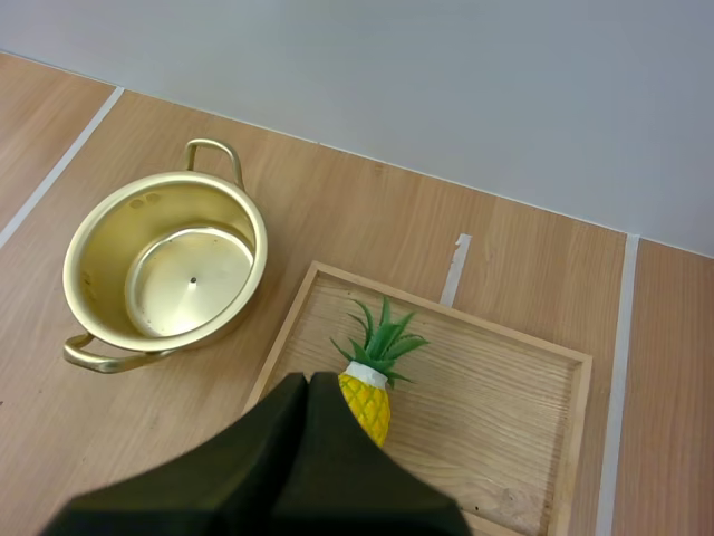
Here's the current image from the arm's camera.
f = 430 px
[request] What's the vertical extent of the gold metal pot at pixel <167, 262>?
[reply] 9.0 centimetres
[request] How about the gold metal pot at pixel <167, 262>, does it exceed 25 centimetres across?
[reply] no
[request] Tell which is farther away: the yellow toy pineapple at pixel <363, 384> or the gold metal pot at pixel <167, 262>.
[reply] the gold metal pot
